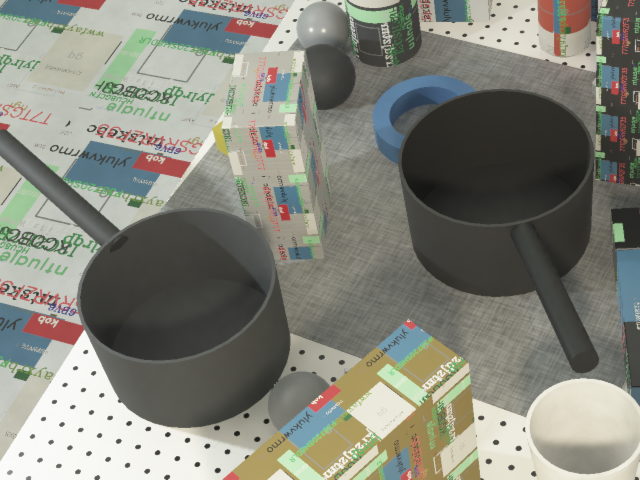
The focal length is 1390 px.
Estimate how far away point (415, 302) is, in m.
1.235
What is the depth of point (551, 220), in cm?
116.4
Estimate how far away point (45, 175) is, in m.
1.249
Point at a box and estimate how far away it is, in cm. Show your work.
Position in the image: (278, 152)
Edges: (256, 53), (296, 259)
Size in pixels = √((296 − 256)² + (259 − 53)²) = 210 px
Real size ≈ 19.5 cm
Depth = focal length × real size / size in pixels = 1390 × 19.5 / 210 = 129.1 cm
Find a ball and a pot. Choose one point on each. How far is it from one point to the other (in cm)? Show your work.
Ball: pixel (330, 75), depth ≈ 137.2 cm
Pot: pixel (174, 305), depth ≈ 126.8 cm
Gap in the image plane ≈ 26.5 cm
Depth gap = 137.2 − 126.8 = 10.4 cm
Distance = √(gap in the image plane² + depth gap²) = √(26.5² + 10.4²) = 28.5 cm
